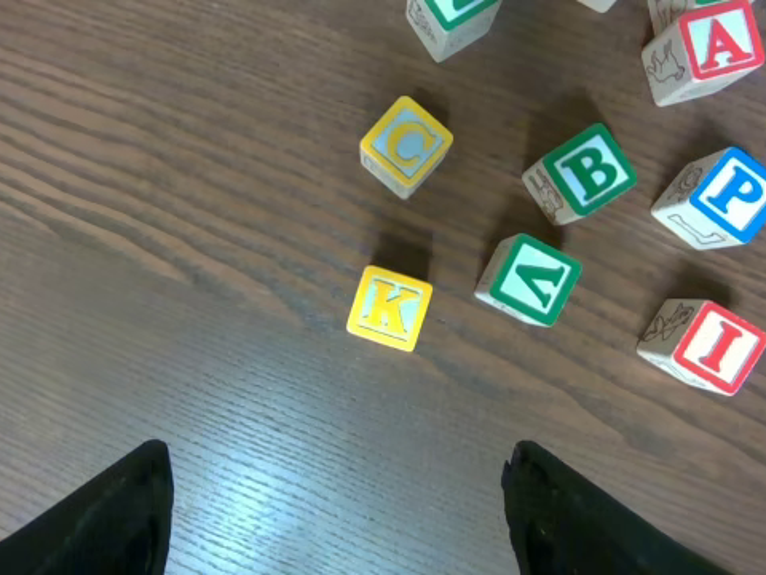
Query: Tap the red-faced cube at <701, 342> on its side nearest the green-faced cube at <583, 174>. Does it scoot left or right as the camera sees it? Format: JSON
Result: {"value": "right"}
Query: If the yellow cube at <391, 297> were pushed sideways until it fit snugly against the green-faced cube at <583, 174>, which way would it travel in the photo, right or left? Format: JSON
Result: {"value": "right"}
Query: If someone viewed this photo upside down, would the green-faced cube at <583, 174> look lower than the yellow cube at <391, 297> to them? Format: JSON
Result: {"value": "yes"}
